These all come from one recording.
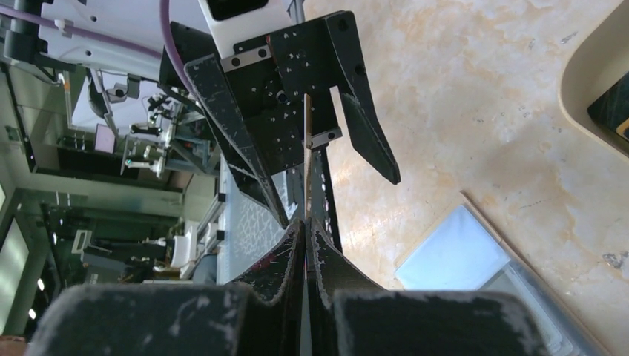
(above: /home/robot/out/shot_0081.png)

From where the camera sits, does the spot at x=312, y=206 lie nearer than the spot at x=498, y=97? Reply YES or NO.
NO.
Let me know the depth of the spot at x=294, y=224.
13.1 centimetres.
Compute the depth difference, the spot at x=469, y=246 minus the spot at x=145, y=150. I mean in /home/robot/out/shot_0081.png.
-315.6 centimetres.
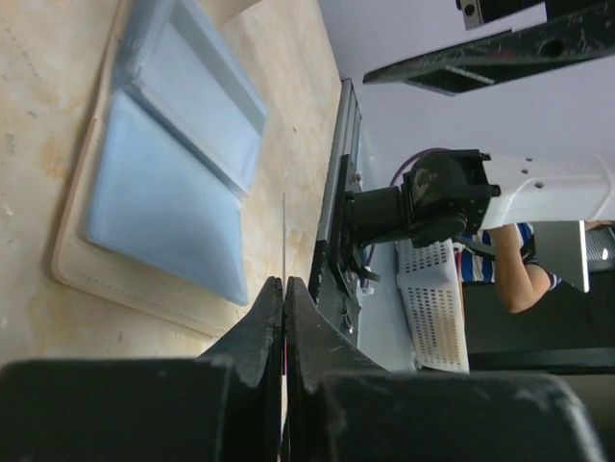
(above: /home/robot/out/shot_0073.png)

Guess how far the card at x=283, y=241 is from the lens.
30.7 centimetres.
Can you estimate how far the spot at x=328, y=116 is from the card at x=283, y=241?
25.4 centimetres.
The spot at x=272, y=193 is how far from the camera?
29.8 centimetres.
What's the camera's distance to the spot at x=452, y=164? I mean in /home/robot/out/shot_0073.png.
42.3 centimetres.
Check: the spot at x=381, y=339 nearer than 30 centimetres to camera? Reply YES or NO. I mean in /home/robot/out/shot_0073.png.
NO.
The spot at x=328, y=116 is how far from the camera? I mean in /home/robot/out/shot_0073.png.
51.0 centimetres.
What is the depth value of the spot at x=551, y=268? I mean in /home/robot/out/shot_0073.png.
117.6 centimetres.
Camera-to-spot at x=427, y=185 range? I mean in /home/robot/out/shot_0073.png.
42.4 centimetres.
